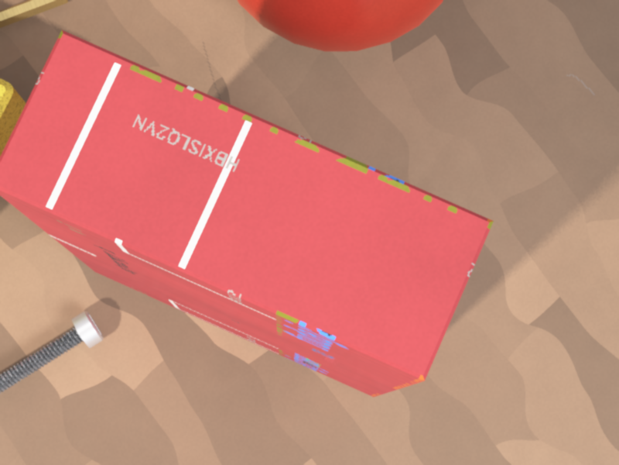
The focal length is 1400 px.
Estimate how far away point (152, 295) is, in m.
0.453
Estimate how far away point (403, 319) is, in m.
0.296
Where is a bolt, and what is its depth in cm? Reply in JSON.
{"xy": [53, 350], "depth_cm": 45.8}
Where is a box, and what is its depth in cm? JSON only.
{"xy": [239, 219], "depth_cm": 29.8}
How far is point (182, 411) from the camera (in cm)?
46.4
